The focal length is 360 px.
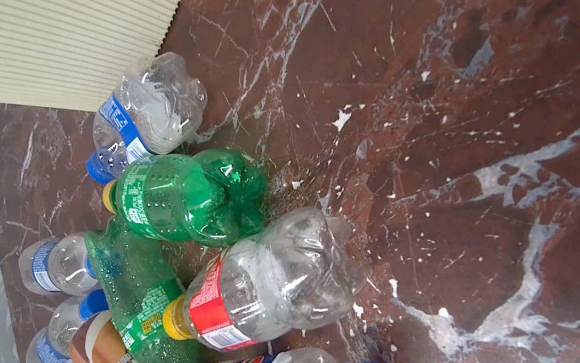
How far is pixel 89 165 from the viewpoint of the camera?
1.169 feet

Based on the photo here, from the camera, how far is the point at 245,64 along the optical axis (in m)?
0.280

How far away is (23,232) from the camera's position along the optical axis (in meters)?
0.557

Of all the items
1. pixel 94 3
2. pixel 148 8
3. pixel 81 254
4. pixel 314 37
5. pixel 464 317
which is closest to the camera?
pixel 464 317

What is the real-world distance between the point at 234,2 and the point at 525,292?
0.853ft

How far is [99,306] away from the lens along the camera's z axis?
0.343 metres

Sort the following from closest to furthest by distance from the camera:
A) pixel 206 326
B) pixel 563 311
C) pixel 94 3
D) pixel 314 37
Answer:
pixel 563 311
pixel 206 326
pixel 314 37
pixel 94 3

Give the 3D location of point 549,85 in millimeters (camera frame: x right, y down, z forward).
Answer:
(116, -39, 169)

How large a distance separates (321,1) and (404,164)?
111 millimetres

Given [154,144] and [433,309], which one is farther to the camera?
[154,144]

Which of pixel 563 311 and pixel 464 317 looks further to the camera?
pixel 464 317

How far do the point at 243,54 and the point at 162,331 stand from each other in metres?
0.207

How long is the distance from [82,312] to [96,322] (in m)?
0.041

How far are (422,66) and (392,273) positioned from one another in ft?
0.351

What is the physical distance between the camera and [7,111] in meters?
0.584

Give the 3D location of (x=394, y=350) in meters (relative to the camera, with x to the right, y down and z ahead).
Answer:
(0.062, 0.095, 0.204)

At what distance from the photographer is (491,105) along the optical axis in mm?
182

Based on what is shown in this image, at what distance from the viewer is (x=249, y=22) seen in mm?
278

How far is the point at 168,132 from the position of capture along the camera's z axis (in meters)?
0.277

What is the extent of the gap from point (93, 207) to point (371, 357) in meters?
0.357

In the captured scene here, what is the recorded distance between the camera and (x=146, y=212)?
250 mm

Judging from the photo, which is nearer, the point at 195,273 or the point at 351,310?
the point at 351,310

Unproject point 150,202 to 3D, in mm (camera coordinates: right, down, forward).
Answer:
(-96, 15, 246)
